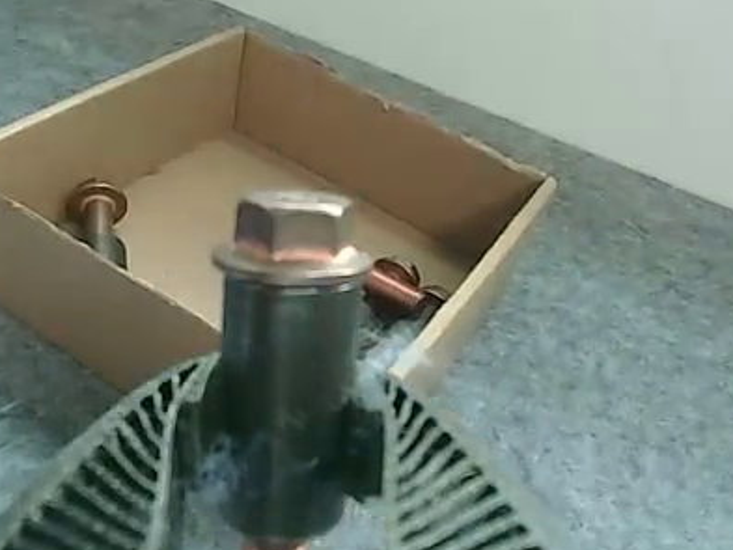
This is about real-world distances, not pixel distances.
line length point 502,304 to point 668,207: 141 mm
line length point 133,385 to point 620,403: 175 mm
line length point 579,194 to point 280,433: 336 mm
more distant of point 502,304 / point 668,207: point 668,207
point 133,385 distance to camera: 257 mm
